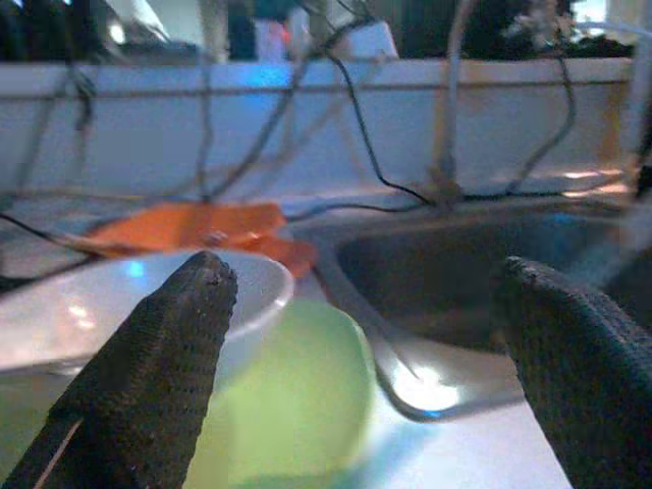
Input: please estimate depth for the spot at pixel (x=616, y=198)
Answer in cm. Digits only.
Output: 69.8
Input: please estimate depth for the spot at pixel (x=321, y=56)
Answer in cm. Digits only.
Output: 57.1
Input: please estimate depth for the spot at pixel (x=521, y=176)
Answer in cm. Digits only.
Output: 72.2
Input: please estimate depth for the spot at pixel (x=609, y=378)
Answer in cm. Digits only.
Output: 6.2
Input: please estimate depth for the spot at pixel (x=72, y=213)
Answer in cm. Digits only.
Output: 55.5
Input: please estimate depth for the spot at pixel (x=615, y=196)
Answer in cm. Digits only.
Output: 71.1
